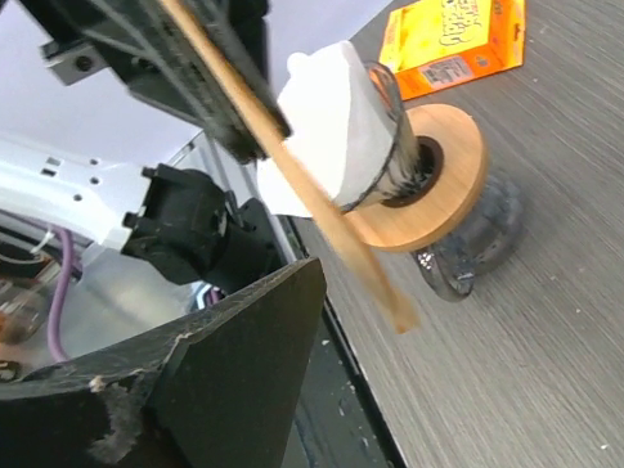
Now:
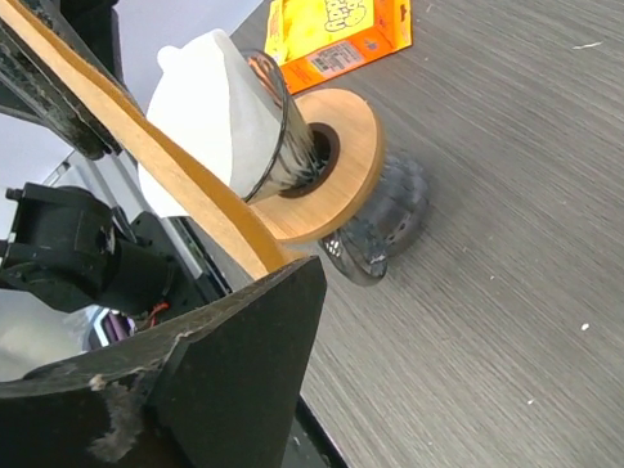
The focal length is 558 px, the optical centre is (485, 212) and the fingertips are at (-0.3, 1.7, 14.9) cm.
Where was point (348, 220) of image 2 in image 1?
[443, 236]
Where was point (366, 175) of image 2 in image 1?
[466, 194]
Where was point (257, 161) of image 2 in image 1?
[367, 170]
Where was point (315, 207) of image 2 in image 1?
[414, 219]
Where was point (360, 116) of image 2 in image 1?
[467, 135]
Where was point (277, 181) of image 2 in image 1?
[381, 191]
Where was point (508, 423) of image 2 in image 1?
[578, 464]
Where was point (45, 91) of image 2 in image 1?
[211, 100]
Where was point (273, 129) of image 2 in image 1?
[385, 141]
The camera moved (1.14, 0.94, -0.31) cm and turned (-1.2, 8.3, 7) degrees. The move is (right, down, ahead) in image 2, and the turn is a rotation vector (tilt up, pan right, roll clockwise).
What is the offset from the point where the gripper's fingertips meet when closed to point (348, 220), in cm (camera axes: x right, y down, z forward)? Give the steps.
Same point in image 1: (443, 236)
Lens distortion: small
Without the rotation = (443, 236) rotated by (1.2, -8.3, -7) degrees = (363, 235)
Parallax in x = 363 - 348 = 15 px
Pixels from centre = 363 - 485 = -122 px
Depth = (focal length * move right - pixels from centre * move ahead) / parallax = (558 * 1.14 - (-122) * (-0.31)) / 15 = (636.12 - 37.82) / 15 = 598.3 / 15 = 39.9 cm
Right of the camera = (x - centre x) * depth / focal length = (348 - 485) * 39.9 / 558 = -9.8 cm
Down from the camera = (y - centre y) * depth / focal length = (220 - 212) * 39.9 / 558 = 0.6 cm
Offset = (right, down, depth) - fingertips = (-9.8, 0.6, 39.9) - (-0.3, 1.7, 14.9) = (-9.5, -1.1, 25.0) cm
Is that point where the fingertips would close? no
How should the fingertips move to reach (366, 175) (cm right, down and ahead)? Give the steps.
Same point in image 1: (466, 194)
Lens distortion: small, but the point shifts too little to triangulate reliably
Depth: about 36.6 cm
Right of the camera = (x - centre x) * depth / focal length = (366 - 485) * 36.6 / 558 = -7.8 cm
Down from the camera = (y - centre y) * depth / focal length = (175 - 212) * 36.6 / 558 = -2.4 cm
Offset = (right, down, depth) - fingertips = (-7.8, -2.4, 36.6) - (-0.3, 1.7, 14.9) = (-7.5, -4.1, 21.7) cm
Is that point where the fingertips would close? no
